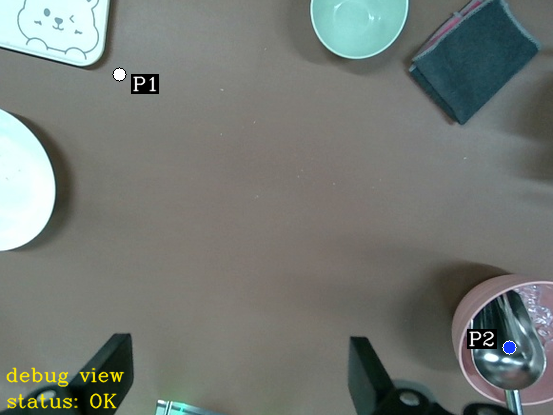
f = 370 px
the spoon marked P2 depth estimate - 0.546 meters
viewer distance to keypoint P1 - 0.529 meters
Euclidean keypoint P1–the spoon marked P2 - 0.700 meters
